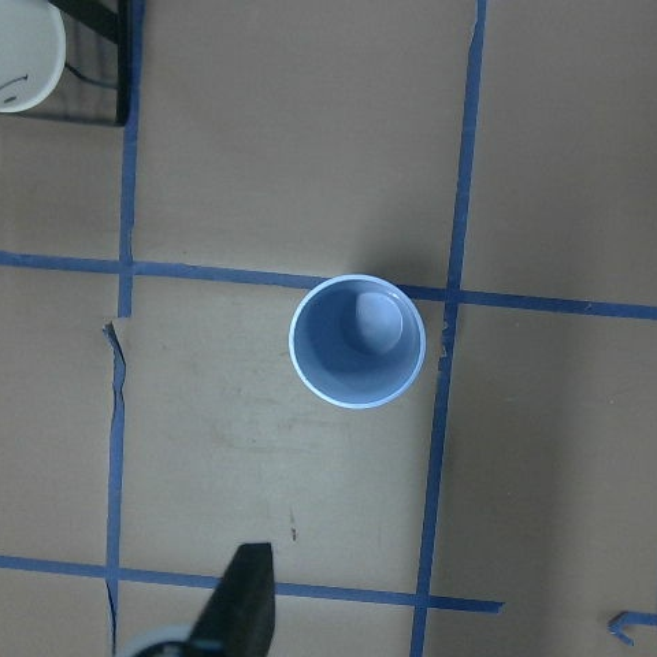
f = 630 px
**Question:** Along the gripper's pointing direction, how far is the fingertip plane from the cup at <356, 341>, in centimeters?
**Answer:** 31.1

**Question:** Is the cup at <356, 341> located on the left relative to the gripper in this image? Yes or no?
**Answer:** yes

